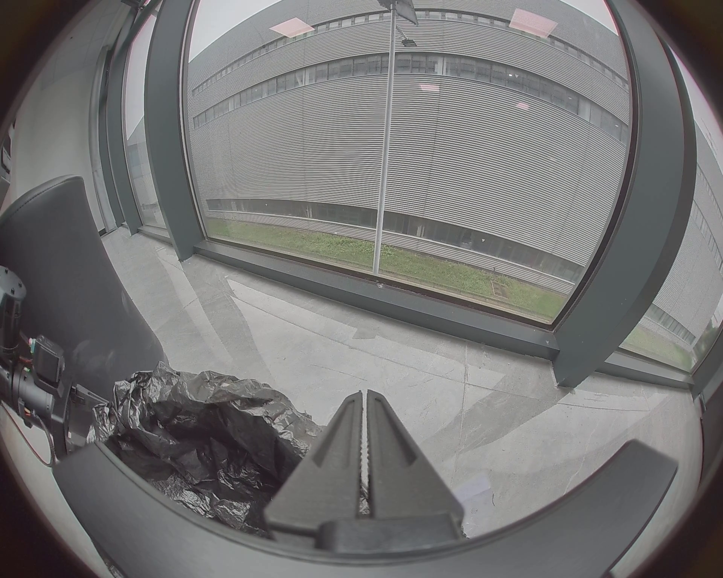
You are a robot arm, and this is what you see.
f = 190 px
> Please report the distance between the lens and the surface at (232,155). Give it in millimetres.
502 millimetres
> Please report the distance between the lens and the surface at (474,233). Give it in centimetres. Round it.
39 centimetres
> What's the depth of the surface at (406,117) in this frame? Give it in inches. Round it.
12 inches
